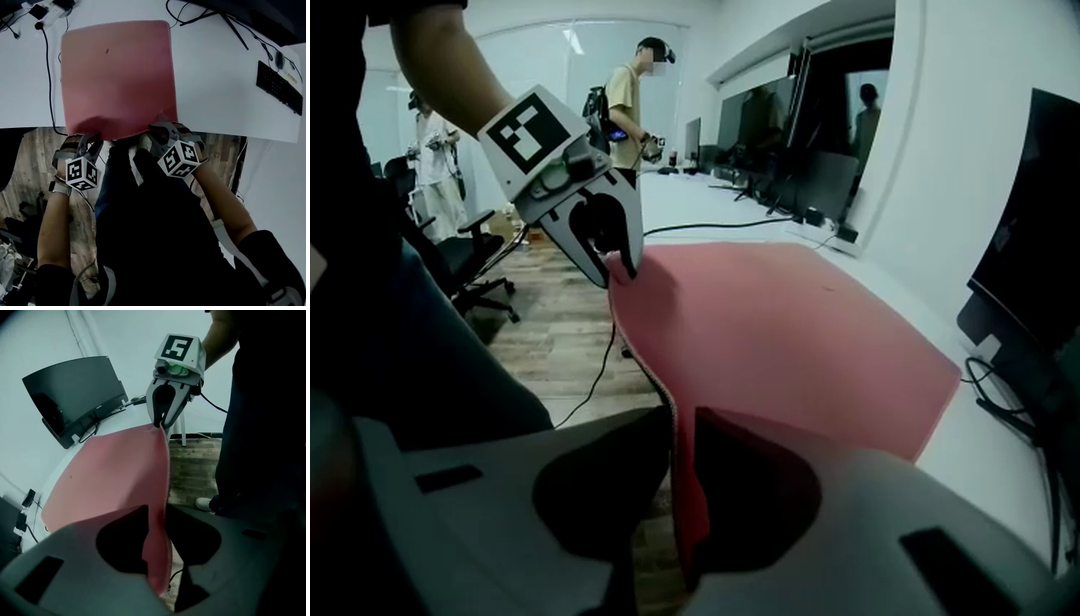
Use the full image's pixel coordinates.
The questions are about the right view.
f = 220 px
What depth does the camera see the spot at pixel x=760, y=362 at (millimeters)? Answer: Depth: 177 millimeters.
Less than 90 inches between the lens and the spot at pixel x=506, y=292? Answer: yes
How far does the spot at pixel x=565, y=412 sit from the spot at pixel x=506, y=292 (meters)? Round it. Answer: Roughly 1.10 meters in a straight line.
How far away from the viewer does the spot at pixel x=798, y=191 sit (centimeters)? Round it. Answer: Maybe 74 centimeters.
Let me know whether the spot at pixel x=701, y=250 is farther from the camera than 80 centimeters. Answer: no
